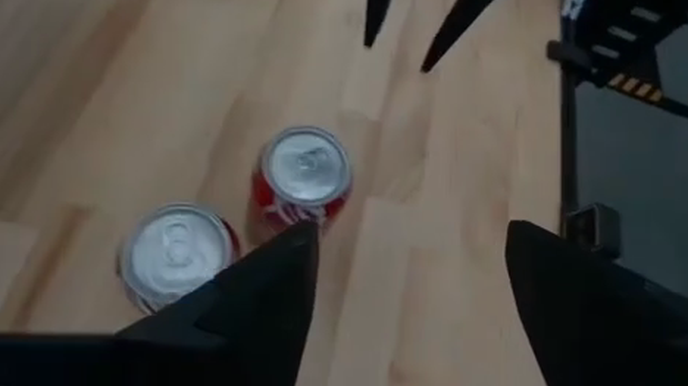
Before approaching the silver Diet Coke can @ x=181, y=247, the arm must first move 11.1 cm left and 7.3 cm down.
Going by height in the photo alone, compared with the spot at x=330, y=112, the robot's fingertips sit lower.
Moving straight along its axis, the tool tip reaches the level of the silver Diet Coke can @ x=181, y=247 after 12.3 cm.
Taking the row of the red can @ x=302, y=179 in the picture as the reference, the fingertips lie below it.
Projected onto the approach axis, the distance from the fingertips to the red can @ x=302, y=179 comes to 16.8 cm.
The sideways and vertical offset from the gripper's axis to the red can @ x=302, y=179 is 5.3 cm left and 5.2 cm down.
